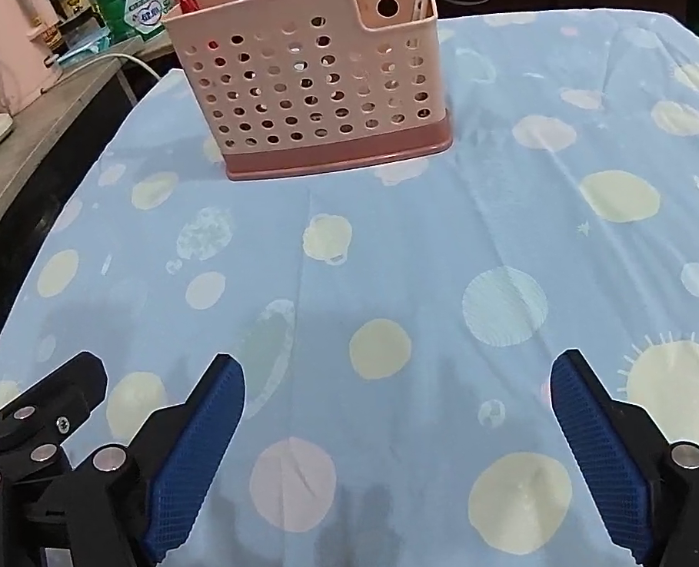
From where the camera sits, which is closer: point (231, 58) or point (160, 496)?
point (160, 496)

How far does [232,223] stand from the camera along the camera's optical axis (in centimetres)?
33.8

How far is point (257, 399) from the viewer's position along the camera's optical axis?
0.820 feet

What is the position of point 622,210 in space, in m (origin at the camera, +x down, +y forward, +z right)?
(-0.042, 0.255, 0.166)

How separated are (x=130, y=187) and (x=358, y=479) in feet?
1.109

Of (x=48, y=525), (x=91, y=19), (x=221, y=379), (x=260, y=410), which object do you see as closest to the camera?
(x=48, y=525)

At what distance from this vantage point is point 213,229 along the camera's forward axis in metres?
0.341

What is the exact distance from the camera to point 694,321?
201 millimetres

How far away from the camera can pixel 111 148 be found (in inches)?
18.74

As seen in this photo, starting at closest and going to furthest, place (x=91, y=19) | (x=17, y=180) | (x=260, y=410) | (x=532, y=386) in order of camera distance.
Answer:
(x=532, y=386) < (x=260, y=410) < (x=17, y=180) < (x=91, y=19)

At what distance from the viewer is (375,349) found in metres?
0.249

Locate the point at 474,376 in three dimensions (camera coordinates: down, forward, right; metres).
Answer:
(0.046, 0.225, 0.060)

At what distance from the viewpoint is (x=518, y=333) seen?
0.231 metres

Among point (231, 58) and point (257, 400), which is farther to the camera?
point (231, 58)

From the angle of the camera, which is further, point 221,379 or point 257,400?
point 257,400

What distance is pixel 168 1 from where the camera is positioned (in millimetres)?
695

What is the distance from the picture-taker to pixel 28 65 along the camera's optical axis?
0.598 m

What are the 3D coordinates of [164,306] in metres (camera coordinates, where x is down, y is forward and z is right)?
(0.018, 0.307, -0.126)

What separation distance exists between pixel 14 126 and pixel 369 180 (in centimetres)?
61.7

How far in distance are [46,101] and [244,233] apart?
1.760 feet

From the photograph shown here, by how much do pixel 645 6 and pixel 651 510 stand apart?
85.2 cm

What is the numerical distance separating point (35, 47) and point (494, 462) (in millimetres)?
857

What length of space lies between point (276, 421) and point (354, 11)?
239 millimetres
